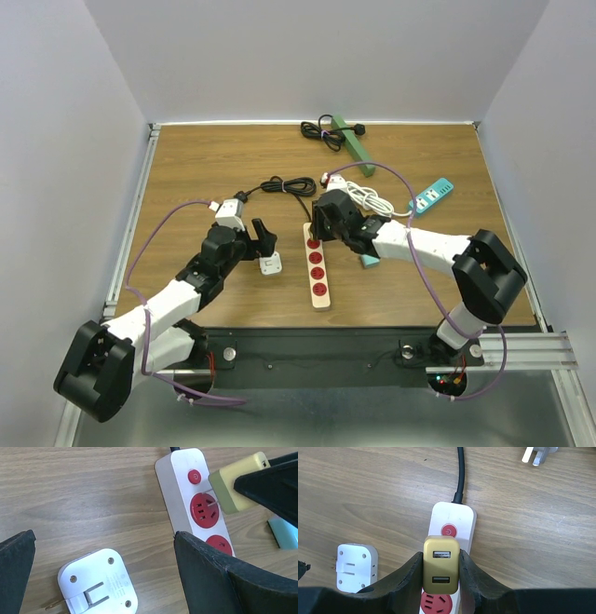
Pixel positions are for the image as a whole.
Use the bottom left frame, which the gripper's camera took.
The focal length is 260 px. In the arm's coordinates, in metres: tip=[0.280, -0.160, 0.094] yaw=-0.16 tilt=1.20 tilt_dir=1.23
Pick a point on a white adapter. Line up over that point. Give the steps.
White adapter: at (98, 593)
Going straight down, the gripper lands at: (68, 550)
Error right in the image: about 0.022 m
Error up in the image: about -0.035 m
Image right, in the arm's axes = (cos(yaw), sin(yaw)) = (cos(-0.16), sin(-0.16)) = (0.987, -0.159)
Image up, in the arm's axes = (-sin(yaw), cos(yaw)) = (0.159, 0.987)
Move = error right * image right + error up * image up = 0.022 * (0.987, -0.159) + (-0.035) * (0.159, 0.987) = (0.016, -0.038) m
New position = tip + move = (0.280, -0.160) + (0.016, -0.038) = (0.296, -0.198) m
Distance to move = sqrt(0.016^2 + (-0.038)^2) = 0.041 m
Lined up already (within 0.02 m)? 0.041 >= 0.02, so no
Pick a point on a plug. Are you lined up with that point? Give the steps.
Plug: at (223, 486)
Going straight down, the gripper lands at: (68, 550)
Error right in the image: about 0.116 m
Error up in the image: about 0.052 m
Image right, in the arm's axes = (cos(yaw), sin(yaw)) = (cos(-0.16), sin(-0.16)) = (0.987, -0.159)
Image up, in the arm's axes = (-sin(yaw), cos(yaw)) = (0.159, 0.987)
Move = error right * image right + error up * image up = 0.116 * (0.987, -0.159) + 0.052 * (0.159, 0.987) = (0.123, 0.033) m
New position = tip + move = (0.280, -0.160) + (0.123, 0.033) = (0.403, -0.127) m
Distance to move = sqrt(0.123^2 + 0.033^2) = 0.127 m
Lined up (within 0.02 m)? 0.127 >= 0.02, so no
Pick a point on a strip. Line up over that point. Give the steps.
Strip: at (182, 465)
Going straight down, the gripper lands at: (68, 550)
Error right in the image: about 0.105 m
Error up in the image: about 0.087 m
Image right, in the arm's axes = (cos(yaw), sin(yaw)) = (cos(-0.16), sin(-0.16)) = (0.987, -0.159)
Image up, in the arm's axes = (-sin(yaw), cos(yaw)) = (0.159, 0.987)
Move = error right * image right + error up * image up = 0.105 * (0.987, -0.159) + 0.087 * (0.159, 0.987) = (0.117, 0.069) m
New position = tip + move = (0.280, -0.160) + (0.117, 0.069) = (0.397, -0.091) m
Distance to move = sqrt(0.117^2 + 0.069^2) = 0.136 m
Lined up already (within 0.02 m)? 0.136 >= 0.02, so no
